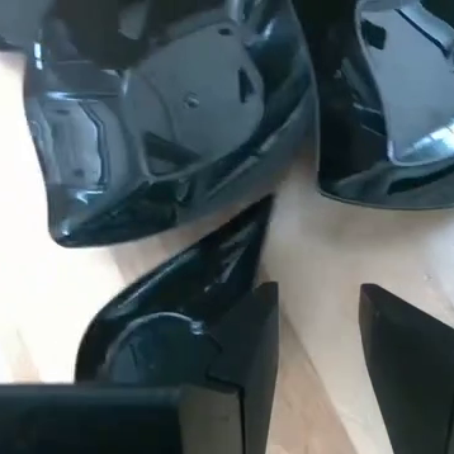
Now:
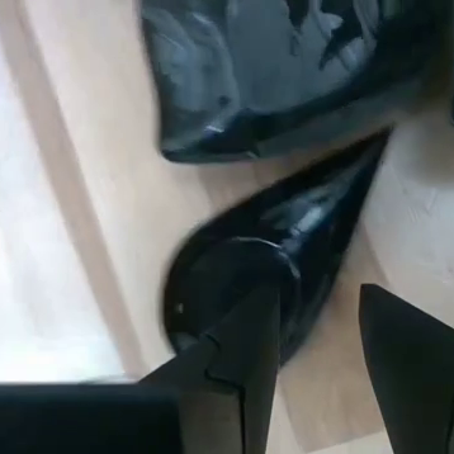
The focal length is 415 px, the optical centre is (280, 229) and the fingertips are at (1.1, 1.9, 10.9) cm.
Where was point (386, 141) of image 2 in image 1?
[270, 208]
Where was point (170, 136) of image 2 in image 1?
[63, 219]
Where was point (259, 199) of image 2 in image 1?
[168, 268]
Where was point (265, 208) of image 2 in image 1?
[174, 277]
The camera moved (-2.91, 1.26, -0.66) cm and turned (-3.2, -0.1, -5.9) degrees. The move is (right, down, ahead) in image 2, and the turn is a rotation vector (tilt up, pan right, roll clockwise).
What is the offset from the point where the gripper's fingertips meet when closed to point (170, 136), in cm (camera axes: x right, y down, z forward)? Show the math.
Same point in image 1: (63, 219)
Lens distortion: small
Without the rotation = (63, 219) rotated by (3.2, 0.1, 5.9) degrees = (66, 173)
Parallax in x = 66 − 170 = -104 px
Pixels from centre = 66 − 280 = -214 px
Depth = (focal length × move right − pixels from centre × move ahead) / parallax = (415 × (-2.91) − (-214) × (-0.66)) / (-104) = (-1207.65 − 141.24) / (-104) = -1348.89 / (-104) = 13.0 cm
Right of the camera = (x − centre x) × depth / focal length = (170 − 280) × 13.0 / 415 = -3.4 cm
Down from the camera = (y − centre y) × depth / focal length = (136 − 229) × 13.0 / 415 = -2.9 cm
Offset = (right, down, depth) − fingertips = (-3.4, -2.9, 13.0) − (1.1, 1.9, 10.9) = (-4.5, -4.8, 2.1) cm
Between the fingers? no
